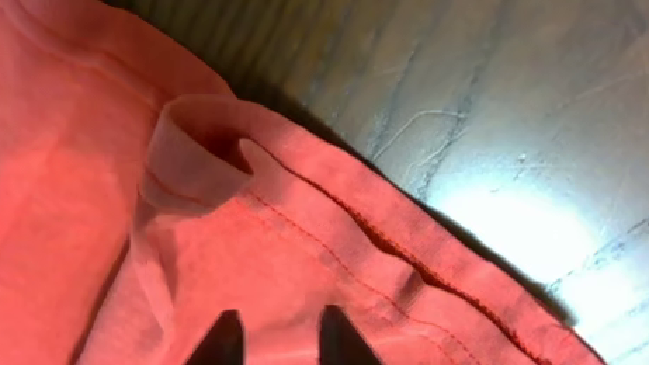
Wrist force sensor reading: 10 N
### When you look at this picture and think about how far things are from the camera, which would you say is nearer, the surface at x=492, y=31 or the surface at x=388, y=302?
The surface at x=492, y=31

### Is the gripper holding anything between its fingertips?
No, nothing is gripped

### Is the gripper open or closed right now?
Open

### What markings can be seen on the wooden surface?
It has dark grain lines running across it.

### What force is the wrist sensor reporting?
The wrist force sensor reports 10 N.

